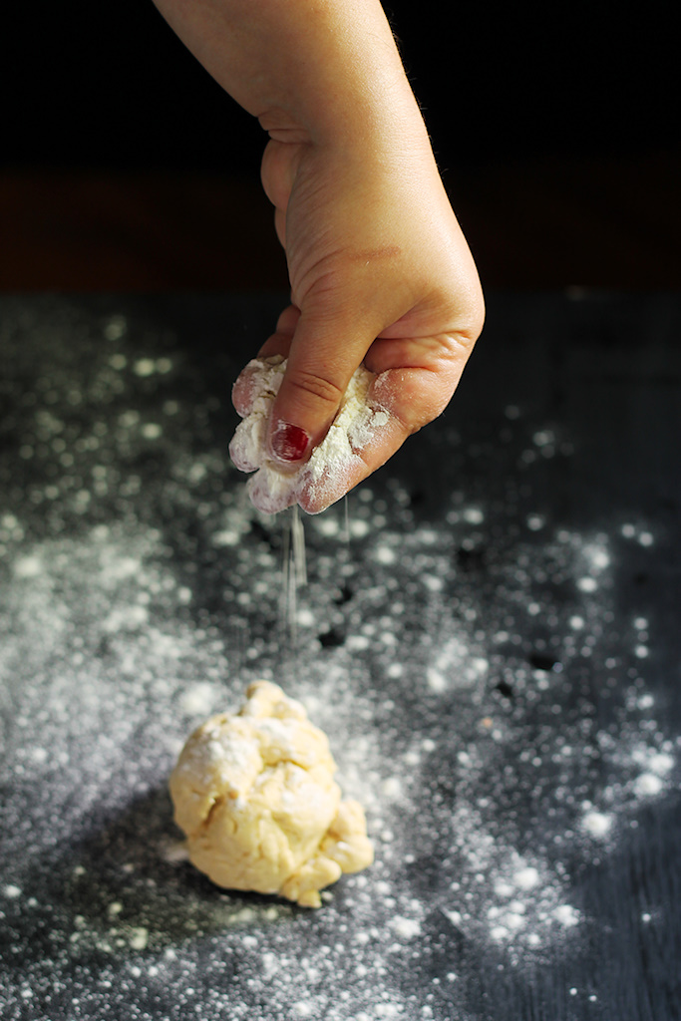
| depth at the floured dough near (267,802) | 52.9 cm |
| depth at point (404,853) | 54.8 cm |
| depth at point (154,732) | 58.6 cm |
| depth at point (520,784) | 57.2 cm |
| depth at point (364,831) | 54.5 cm |
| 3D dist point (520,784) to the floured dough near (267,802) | 10.7 cm |
